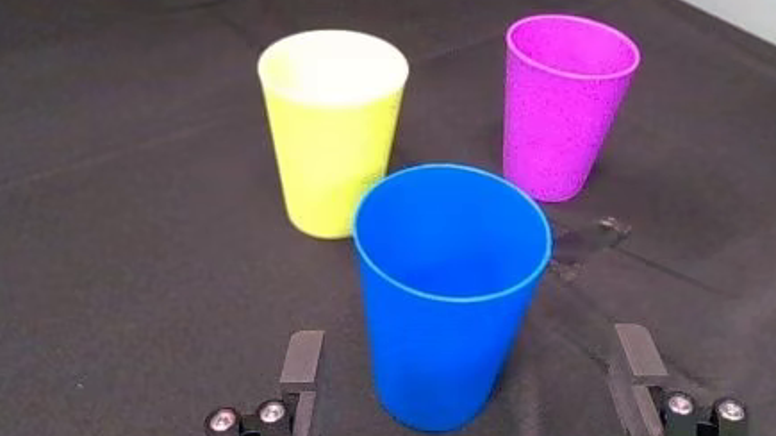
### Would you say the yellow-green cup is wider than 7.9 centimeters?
nope

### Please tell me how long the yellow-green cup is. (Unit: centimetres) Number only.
9.5

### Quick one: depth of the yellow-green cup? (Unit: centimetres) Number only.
28.2

